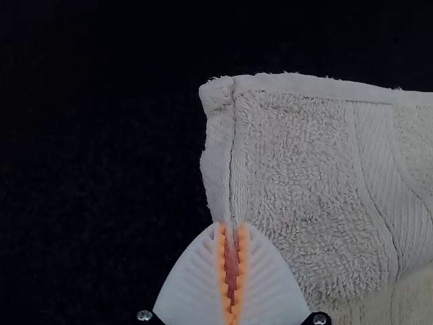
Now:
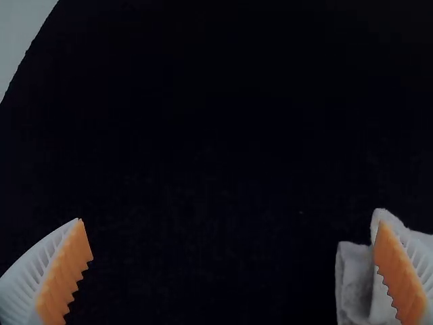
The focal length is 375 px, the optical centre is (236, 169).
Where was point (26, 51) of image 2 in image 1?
out of view
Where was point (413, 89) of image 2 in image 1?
[404, 18]
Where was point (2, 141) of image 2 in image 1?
out of view
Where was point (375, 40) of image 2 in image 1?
out of view
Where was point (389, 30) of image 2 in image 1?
out of view
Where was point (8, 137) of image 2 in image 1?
out of view
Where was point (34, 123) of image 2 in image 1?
out of view
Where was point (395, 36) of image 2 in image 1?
out of view
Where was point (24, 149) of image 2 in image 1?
out of view
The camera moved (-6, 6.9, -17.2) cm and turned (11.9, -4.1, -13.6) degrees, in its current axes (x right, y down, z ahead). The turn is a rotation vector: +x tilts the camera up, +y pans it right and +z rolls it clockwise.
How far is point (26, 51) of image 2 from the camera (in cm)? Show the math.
In image 1: out of view, so can't triangulate
Depth: about 39.6 cm
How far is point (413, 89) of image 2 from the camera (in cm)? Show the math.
In image 1: (404, 18)
Lens distortion: too large to triangulate
Depth: about 41.1 cm
